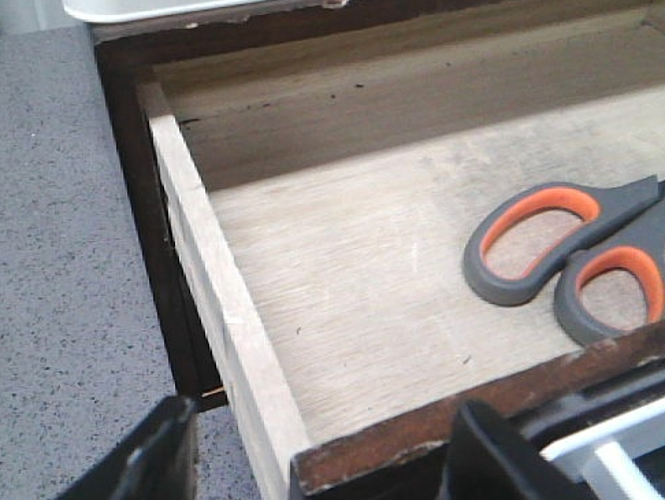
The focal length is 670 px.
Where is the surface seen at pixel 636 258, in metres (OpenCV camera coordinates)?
(0.123, 0.003, 0.275)

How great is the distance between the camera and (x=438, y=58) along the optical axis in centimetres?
35.9

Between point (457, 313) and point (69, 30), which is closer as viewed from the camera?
point (457, 313)

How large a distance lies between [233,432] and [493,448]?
0.278 m

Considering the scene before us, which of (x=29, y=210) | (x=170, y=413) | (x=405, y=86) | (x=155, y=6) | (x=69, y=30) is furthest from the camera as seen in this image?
(x=69, y=30)

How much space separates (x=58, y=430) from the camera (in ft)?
1.158

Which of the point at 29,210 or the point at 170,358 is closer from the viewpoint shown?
the point at 170,358

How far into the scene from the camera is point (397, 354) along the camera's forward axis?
0.837ft

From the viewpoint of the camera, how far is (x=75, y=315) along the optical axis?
412mm

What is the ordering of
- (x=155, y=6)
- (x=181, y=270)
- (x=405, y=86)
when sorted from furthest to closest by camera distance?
(x=405, y=86), (x=181, y=270), (x=155, y=6)

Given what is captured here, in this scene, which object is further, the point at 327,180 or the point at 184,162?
the point at 327,180

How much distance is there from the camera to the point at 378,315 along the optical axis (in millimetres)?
267

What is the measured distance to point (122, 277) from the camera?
0.436 m

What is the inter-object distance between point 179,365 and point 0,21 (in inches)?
20.64

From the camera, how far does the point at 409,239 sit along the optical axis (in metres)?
0.295

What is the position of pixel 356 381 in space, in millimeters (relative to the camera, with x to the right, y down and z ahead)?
(9, 48, 247)

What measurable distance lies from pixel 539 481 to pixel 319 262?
203mm

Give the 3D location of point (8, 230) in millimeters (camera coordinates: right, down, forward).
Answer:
(-224, -13, 468)

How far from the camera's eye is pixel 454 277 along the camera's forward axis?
0.281 metres

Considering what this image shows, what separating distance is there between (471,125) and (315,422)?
0.589 ft

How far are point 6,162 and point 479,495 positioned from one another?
52.1 centimetres

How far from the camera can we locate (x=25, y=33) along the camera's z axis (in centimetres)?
68.8

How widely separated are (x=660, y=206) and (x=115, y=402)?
0.942 ft
